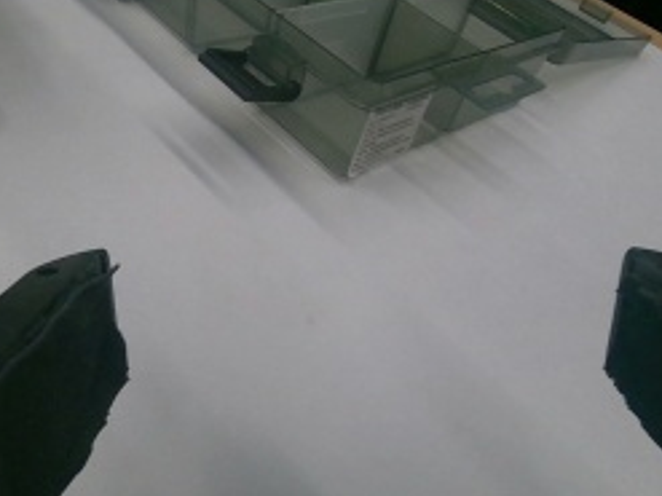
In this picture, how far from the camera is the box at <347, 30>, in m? 0.229 m
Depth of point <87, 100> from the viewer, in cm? 20.8 cm
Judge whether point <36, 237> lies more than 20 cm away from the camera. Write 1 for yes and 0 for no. 0
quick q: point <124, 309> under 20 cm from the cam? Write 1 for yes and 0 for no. 1
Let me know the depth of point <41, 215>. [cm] 16.8 cm
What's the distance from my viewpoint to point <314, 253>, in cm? 18.5 cm
